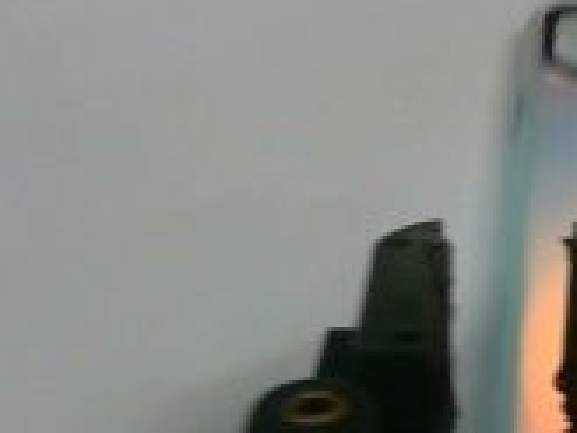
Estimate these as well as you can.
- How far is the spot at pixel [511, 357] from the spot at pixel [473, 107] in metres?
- roughly 0.071 metres
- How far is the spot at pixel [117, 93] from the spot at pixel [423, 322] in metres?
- roughly 0.137 metres
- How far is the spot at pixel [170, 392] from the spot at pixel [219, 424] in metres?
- roughly 0.012 metres
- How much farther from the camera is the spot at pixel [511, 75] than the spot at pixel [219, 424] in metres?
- roughly 0.054 metres
